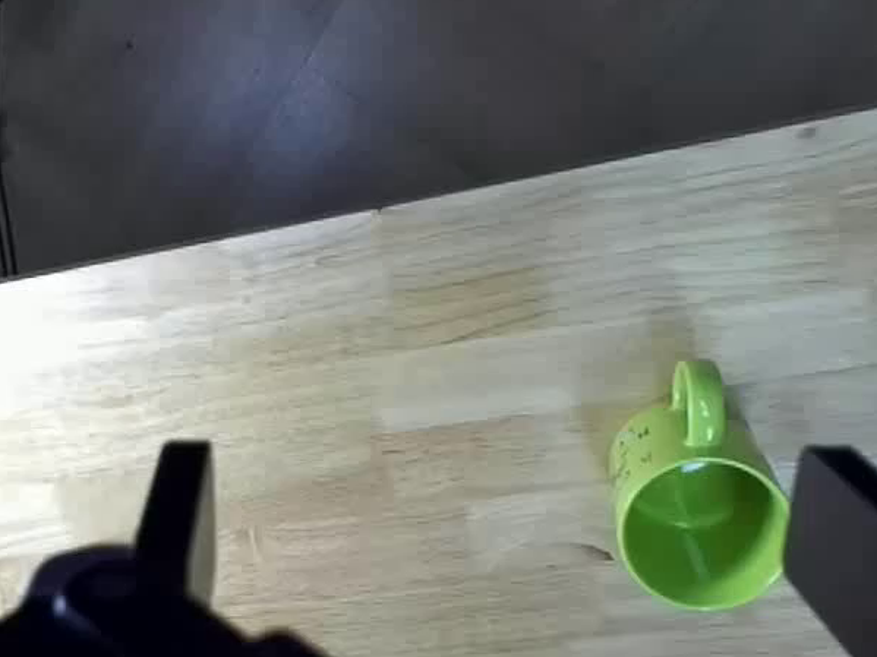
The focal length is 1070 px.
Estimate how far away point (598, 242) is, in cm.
60.6
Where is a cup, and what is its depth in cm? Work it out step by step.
Location: (690, 526)
Endpoints: (639, 410), (743, 605)
Apparent size = √((743 − 639)² + (605 − 410)²) = 221 px
Real size ≈ 11.8 cm
Depth = focal length × real size ÷ apparent size = 1070 × 11.8 ÷ 221 = 57.1 cm
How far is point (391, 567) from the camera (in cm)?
69.3
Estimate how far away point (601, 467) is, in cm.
64.4
